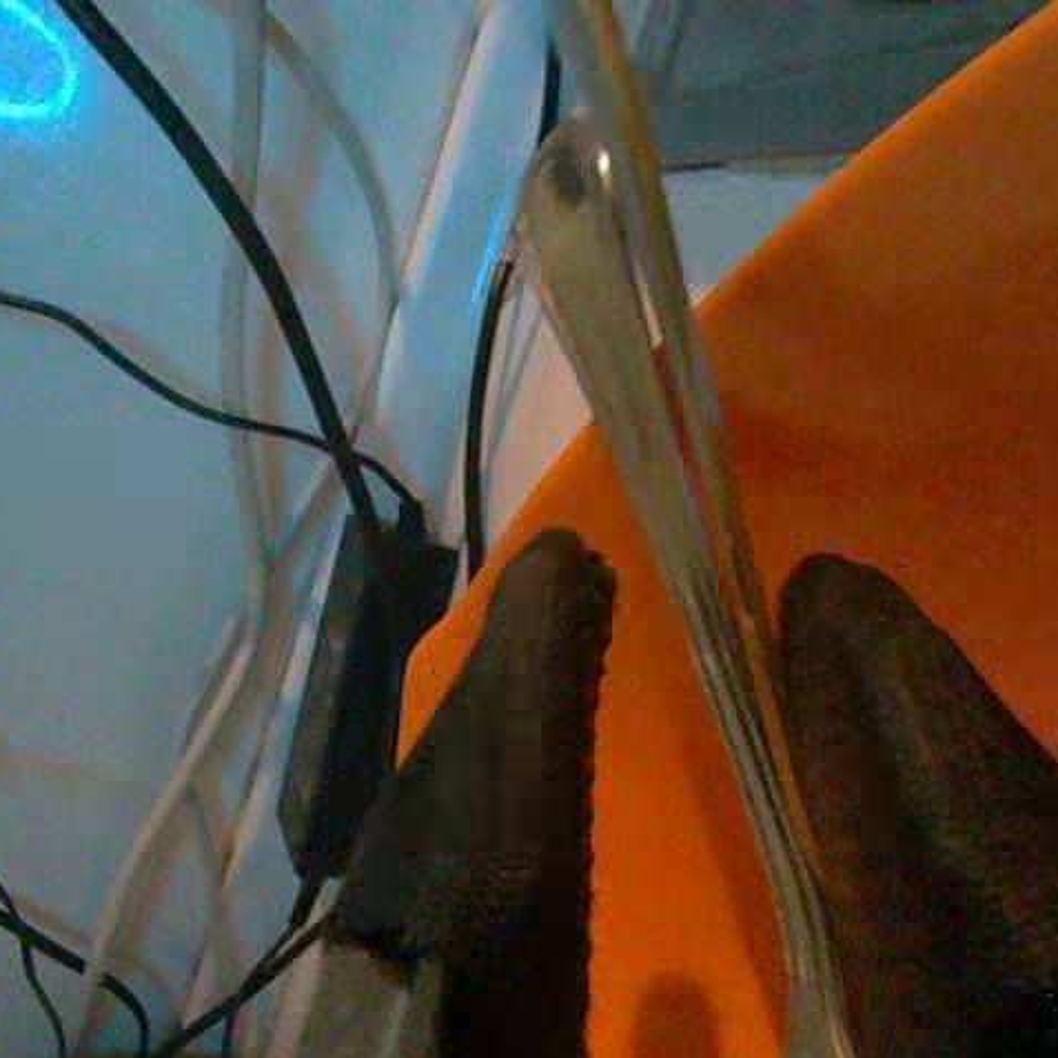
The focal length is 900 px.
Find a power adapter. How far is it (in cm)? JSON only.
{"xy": [387, 597], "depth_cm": 33.9}
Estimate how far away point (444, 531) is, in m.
0.36
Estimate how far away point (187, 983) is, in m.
0.41
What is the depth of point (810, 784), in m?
0.09
